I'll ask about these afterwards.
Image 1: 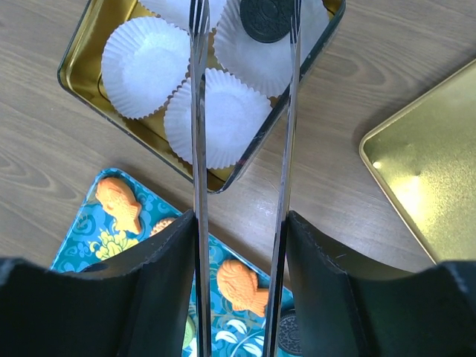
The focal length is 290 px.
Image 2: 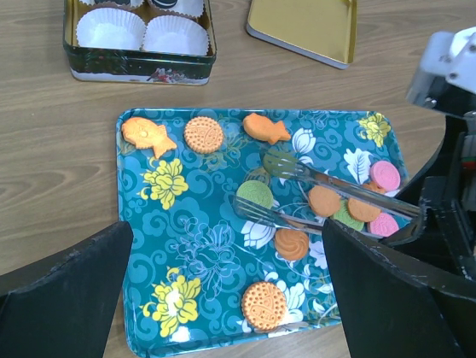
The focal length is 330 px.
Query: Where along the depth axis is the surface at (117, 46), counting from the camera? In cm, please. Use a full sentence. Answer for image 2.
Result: From the lens, the surface at (117, 46) is about 40.5 cm away.
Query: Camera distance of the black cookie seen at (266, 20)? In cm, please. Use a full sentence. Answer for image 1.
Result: The estimated depth of the black cookie seen at (266, 20) from the camera is 22.2 cm.
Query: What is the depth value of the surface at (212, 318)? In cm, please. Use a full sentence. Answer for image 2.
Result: Relative to the camera, the surface at (212, 318) sits at a depth of 33.4 cm.
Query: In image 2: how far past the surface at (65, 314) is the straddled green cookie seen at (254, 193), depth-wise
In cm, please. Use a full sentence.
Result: Subtracting the depth of the surface at (65, 314) from that of the straddled green cookie seen at (254, 193) gives 30.2 cm.
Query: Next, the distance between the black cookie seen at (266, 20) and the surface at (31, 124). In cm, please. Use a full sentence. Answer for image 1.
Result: Measured in 3D, the distance from the black cookie seen at (266, 20) to the surface at (31, 124) is 27.2 cm.
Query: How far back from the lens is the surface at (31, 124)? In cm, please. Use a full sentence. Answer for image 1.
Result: Measured from the camera, the surface at (31, 124) is 31.3 cm away.
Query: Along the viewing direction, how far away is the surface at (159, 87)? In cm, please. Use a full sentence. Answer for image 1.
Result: The depth at the surface at (159, 87) is 25.1 cm.
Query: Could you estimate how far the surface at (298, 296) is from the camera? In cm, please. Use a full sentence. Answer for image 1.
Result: The range from the camera to the surface at (298, 296) is 11.1 cm.
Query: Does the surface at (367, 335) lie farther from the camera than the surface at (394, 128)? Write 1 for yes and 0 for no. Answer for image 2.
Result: 0
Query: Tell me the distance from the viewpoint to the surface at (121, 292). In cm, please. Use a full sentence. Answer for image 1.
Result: The surface at (121, 292) is at a depth of 6.0 cm.
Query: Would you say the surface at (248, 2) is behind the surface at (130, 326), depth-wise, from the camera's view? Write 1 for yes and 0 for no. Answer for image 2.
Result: 1
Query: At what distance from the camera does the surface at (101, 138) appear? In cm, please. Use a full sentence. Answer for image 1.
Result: The surface at (101, 138) appears at a camera distance of 29.7 cm.
